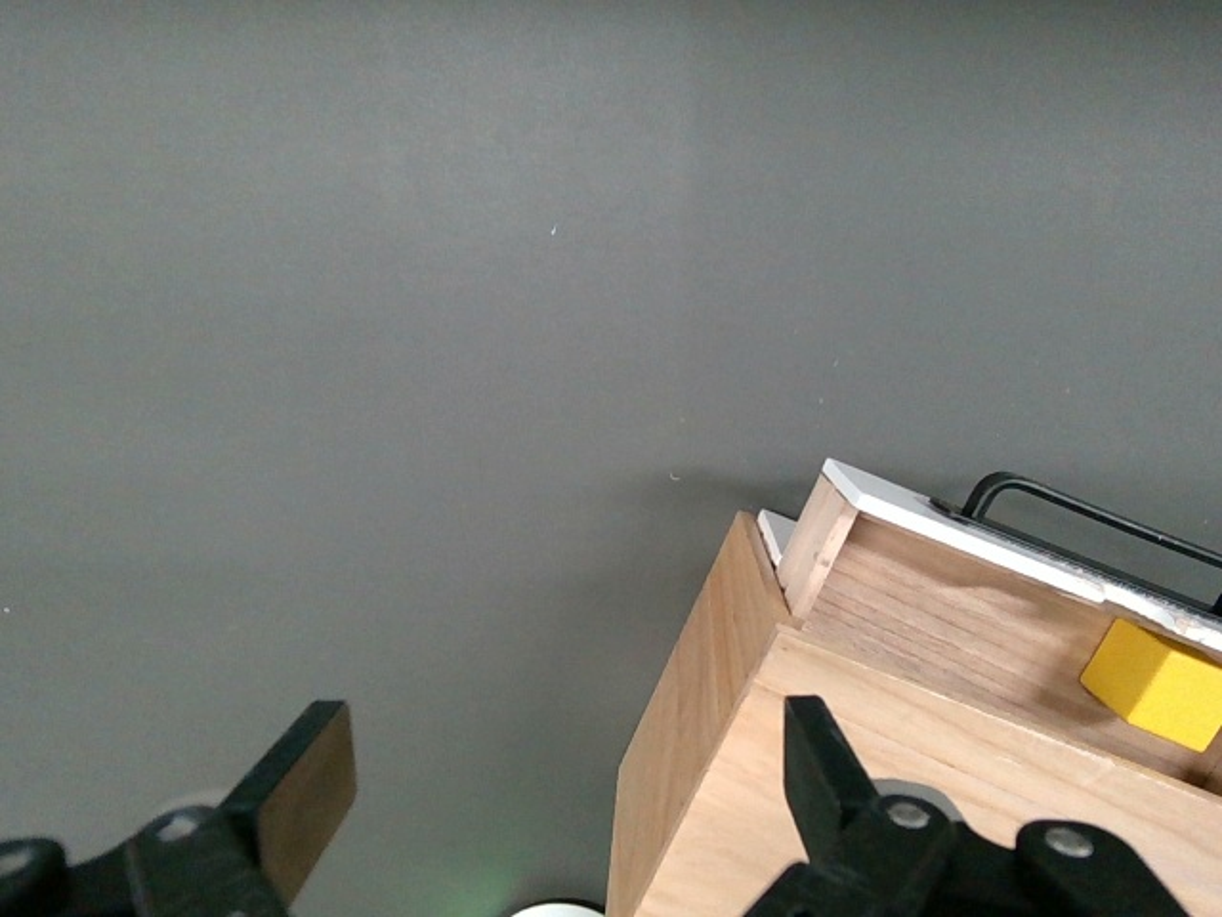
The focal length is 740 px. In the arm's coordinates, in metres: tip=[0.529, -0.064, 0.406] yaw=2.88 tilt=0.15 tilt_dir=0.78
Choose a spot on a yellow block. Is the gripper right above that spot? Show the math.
Yellow block: pixel (1165, 686)
Where the gripper would land: (644, 431)
Error right in the picture ~ 0.295 m
Error up in the picture ~ -0.116 m
Picture right, in the arm's axes = (cos(yaw), sin(yaw)) = (cos(2.88), sin(2.88)) = (-0.966, 0.259)
Picture up, in the arm's axes = (-sin(yaw), cos(yaw)) = (-0.259, -0.966)
Move = error right * picture right + error up * picture up = 0.295 * (-0.966, 0.259) + (-0.116) * (-0.259, -0.966) = (-0.255, 0.188) m
New position = tip + move = (0.529, -0.064) + (-0.255, 0.188) = (0.274, 0.124) m
Distance to move = sqrt((-0.255)**2 + 0.188**2) = 0.317 m
Lined up (within 0.02 m)? 0.317 >= 0.02, so no
